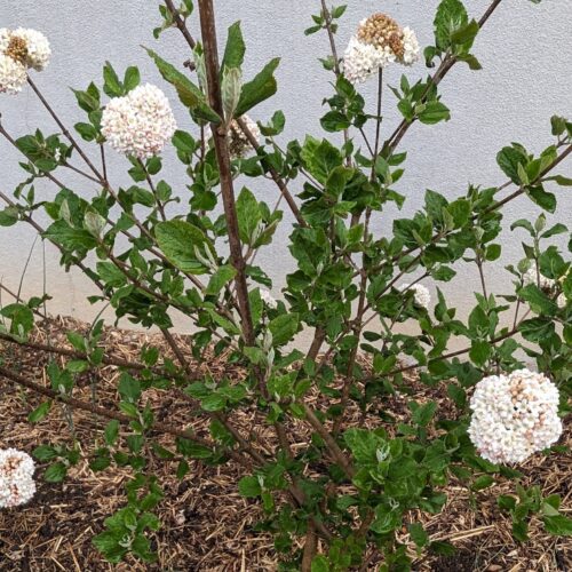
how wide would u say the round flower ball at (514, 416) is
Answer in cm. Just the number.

7.8

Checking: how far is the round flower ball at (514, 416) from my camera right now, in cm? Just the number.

92.9

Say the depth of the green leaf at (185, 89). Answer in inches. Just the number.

30.2

